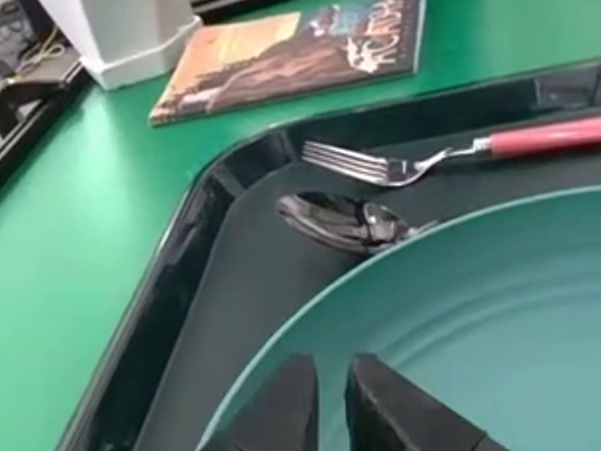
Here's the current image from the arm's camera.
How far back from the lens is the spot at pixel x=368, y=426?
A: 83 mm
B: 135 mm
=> A
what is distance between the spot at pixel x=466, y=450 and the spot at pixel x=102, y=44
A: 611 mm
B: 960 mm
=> A
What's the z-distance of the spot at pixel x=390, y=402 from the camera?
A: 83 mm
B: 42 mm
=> A
